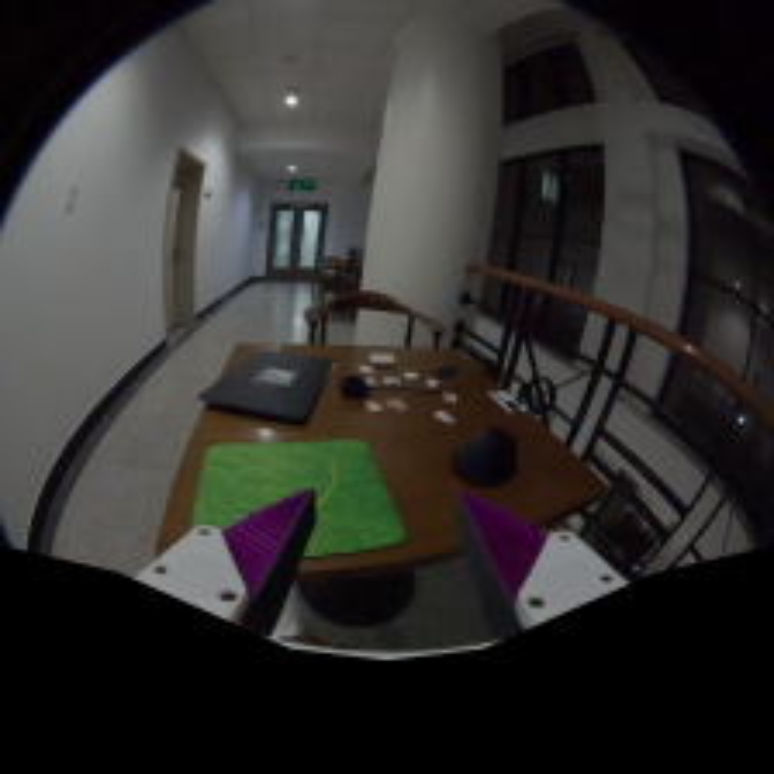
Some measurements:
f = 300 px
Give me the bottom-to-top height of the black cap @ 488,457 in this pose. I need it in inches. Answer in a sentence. Its top is 2.9 inches up.
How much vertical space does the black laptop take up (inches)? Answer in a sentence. I'd say 0.7 inches.
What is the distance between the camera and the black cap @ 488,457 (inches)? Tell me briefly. 16.2 inches or so.
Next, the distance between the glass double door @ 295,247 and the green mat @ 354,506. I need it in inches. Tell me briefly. Somewhere around 282.7 inches.
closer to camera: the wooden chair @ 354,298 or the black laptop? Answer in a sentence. The black laptop is closest.
